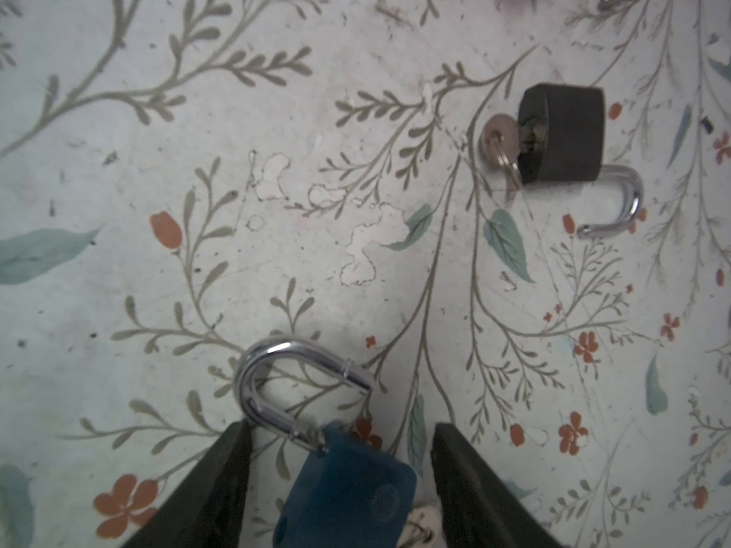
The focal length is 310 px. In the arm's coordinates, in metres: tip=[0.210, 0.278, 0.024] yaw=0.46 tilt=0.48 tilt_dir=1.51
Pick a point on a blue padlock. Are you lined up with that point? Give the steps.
Blue padlock: at (350, 499)
Spot straight below the gripper: (338, 437)
Gap right in the picture ≈ 0.003 m
Gap up in the picture ≈ -0.016 m
Picture right, in the arm's axes = (cos(yaw), sin(yaw)) = (cos(0.46), sin(0.46)) = (0.896, 0.444)
Picture up, in the arm's axes = (-sin(yaw), cos(yaw)) = (-0.444, 0.896)
Move = gap right * picture right + gap up * picture up = 0.003 * (0.896, 0.444) + (-0.016) * (-0.444, 0.896) = (0.010, -0.013) m
Goal = tip + move = (0.210, 0.278) + (0.010, -0.013) = (0.220, 0.265) m
Length of the move = sqrt(0.010^2 + (-0.013)^2) = 0.016 m
Lined up (within 0.02 m)? 0.016 < 0.02, so yes
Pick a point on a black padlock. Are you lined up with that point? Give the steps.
Black padlock: at (560, 120)
Spot straight below the gripper: (338, 437)
Gap right in the picture ≈ 0.078 m
Gap up in the picture ≈ 0.097 m
Picture right, in the arm's axes = (cos(yaw), sin(yaw)) = (cos(0.46), sin(0.46)) = (0.896, 0.444)
Picture up, in the arm's axes = (-sin(yaw), cos(yaw)) = (-0.444, 0.896)
Move = gap right * picture right + gap up * picture up = 0.078 * (0.896, 0.444) + 0.097 * (-0.444, 0.896) = (0.027, 0.122) m
Goal = tip + move = (0.210, 0.278) + (0.027, 0.122) = (0.237, 0.400) m
Length of the move = sqrt(0.027^2 + 0.122^2) = 0.125 m
Lined up (within 0.02 m)? 0.125 >= 0.02, so no
